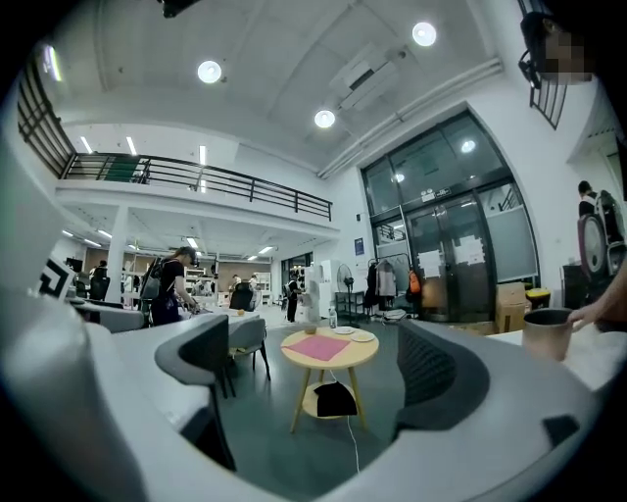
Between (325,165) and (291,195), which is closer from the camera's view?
(291,195)

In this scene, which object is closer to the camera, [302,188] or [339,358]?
[339,358]

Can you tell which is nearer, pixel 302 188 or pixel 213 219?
pixel 213 219

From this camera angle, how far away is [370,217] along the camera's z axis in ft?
13.457

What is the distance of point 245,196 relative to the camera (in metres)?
3.325

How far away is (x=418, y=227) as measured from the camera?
301.3cm

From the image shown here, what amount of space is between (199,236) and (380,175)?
589.4 cm

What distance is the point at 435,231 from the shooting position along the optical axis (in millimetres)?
2693

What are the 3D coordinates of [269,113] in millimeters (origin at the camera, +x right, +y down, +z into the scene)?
(-1207, -3883, 3317)

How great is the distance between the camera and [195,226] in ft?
11.458

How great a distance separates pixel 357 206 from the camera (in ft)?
13.734

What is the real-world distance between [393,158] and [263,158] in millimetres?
3913

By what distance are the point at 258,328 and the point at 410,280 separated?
2.913m

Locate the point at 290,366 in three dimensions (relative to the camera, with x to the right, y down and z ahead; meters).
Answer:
(-0.274, 1.555, 1.602)

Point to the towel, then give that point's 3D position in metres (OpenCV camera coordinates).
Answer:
[319,347], at (0.049, 0.587, 0.760)

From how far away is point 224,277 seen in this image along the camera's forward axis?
19.747 ft

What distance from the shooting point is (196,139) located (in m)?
3.331

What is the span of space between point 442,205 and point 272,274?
659.7 cm
